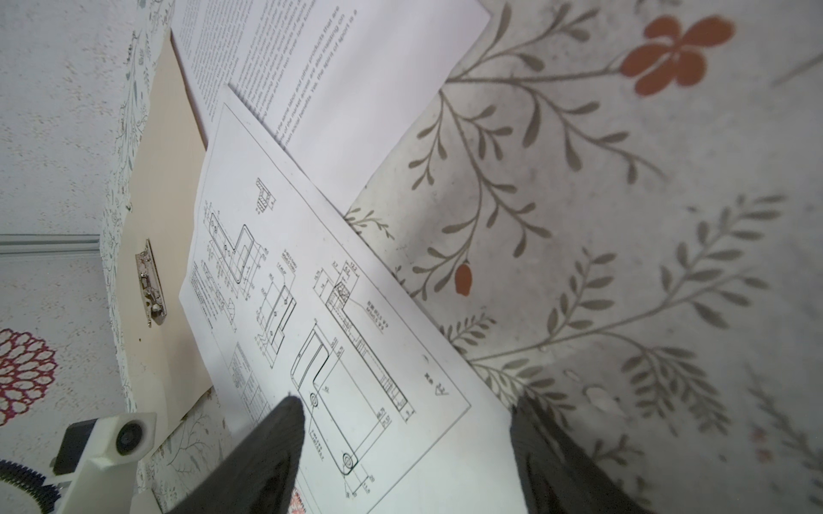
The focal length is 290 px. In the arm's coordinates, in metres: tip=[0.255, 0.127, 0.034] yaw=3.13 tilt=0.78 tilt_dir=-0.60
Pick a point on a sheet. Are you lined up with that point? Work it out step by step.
Sheet: pixel (356, 312)
Where the gripper would land if lowered vertically: (445, 382)
Error right in the image ≈ -0.051 m
Error up in the image ≈ 0.018 m
Image right, in the arm's axes = (cos(yaw), sin(yaw)) = (cos(3.13), sin(3.13)) = (-1.000, 0.012)
Image up, in the arm's axes = (-sin(yaw), cos(yaw)) = (-0.012, -1.000)
Move = error right × image right + error up × image up = -0.051 × (-1.000, 0.012) + 0.018 × (-0.012, -1.000) = (0.051, -0.019) m
Target = tip + move = (0.255, 0.127) + (0.051, -0.019) = (0.306, 0.108) m
Length of the move = √(0.051² + (-0.019)²) = 0.054 m
Lined up (within 0.02 m)? 0.054 ≥ 0.02, so no
